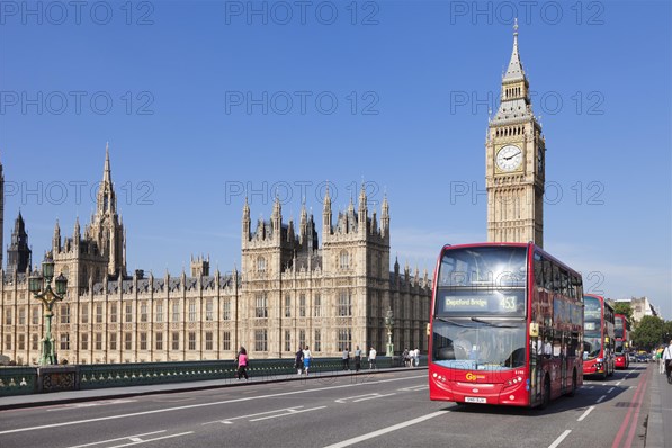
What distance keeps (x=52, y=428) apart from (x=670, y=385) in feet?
87.4

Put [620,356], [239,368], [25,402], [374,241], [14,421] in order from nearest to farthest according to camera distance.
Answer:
[14,421]
[25,402]
[239,368]
[620,356]
[374,241]

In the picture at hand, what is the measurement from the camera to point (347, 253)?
255ft

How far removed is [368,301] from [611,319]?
3260 cm

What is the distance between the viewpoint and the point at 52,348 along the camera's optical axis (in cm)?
3112

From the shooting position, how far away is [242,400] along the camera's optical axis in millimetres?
27029

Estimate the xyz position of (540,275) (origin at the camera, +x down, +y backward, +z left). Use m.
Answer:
(1.37, -22.41, -5.46)

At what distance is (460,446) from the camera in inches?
627

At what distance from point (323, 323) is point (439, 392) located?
5756 centimetres

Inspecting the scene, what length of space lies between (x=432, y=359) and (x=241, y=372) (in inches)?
764

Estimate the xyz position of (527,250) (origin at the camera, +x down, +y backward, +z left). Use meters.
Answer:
(0.67, -21.28, -4.84)

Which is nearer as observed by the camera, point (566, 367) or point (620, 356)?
point (566, 367)

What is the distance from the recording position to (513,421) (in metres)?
20.5

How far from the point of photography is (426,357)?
7432cm

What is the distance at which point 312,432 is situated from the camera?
689 inches

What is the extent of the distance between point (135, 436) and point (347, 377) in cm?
2986

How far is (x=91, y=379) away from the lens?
30.8 meters

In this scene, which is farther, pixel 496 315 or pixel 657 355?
pixel 657 355

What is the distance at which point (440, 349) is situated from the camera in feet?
71.1

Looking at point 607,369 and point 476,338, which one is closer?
point 476,338

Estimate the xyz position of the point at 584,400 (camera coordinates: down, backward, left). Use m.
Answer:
(5.77, -27.52, -8.14)

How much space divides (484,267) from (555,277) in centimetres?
436

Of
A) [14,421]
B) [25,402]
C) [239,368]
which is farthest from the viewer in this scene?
[239,368]
